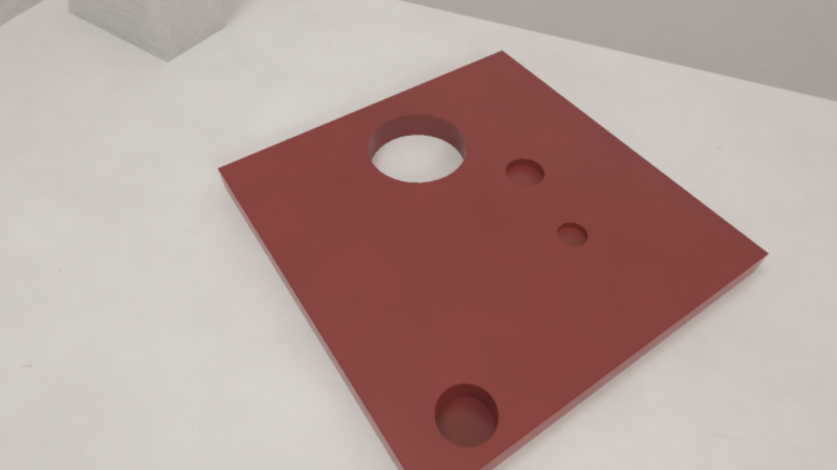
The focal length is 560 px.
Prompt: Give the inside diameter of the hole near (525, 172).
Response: 18 millimeters

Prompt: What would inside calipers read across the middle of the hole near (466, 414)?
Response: 22 millimeters

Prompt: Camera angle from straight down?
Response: 38°

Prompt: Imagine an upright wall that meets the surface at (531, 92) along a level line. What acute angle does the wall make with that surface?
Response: 90°

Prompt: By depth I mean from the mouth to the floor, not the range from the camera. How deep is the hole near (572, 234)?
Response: 3 millimeters

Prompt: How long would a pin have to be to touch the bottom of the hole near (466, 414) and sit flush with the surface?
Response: 12 millimeters

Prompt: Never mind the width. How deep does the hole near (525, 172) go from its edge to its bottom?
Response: 4 millimeters

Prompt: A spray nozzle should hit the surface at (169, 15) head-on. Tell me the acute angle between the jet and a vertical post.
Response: 90°

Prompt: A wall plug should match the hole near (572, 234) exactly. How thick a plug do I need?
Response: 13 millimeters

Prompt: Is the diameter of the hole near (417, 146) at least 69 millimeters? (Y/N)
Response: N

